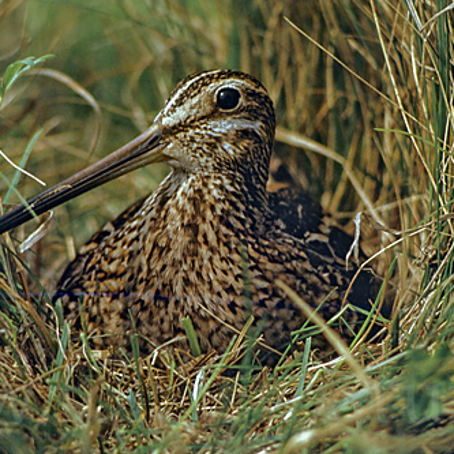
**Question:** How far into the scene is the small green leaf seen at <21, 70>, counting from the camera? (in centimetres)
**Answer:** 31.2

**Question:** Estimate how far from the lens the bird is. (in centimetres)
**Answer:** 34.2

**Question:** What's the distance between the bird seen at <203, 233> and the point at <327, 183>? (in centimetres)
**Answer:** 9.0

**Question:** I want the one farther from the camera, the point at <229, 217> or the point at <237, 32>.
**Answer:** point at <237, 32>

